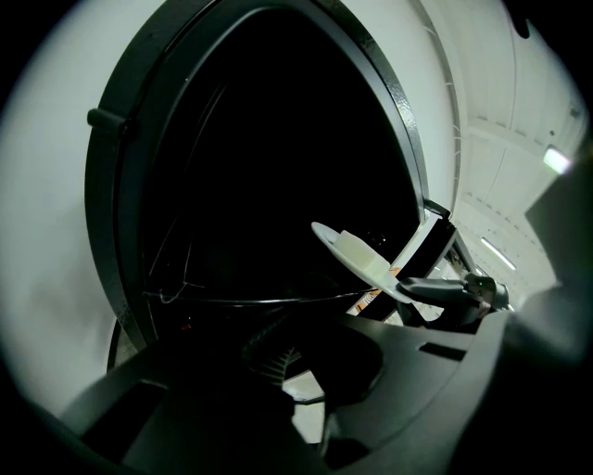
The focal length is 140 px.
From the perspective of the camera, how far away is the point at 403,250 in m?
0.221

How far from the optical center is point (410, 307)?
0.348 feet

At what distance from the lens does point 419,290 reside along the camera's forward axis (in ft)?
0.333

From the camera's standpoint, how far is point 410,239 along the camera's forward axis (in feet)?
0.700

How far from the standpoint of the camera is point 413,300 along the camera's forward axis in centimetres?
10.2

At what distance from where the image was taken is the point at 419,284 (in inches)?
4.22
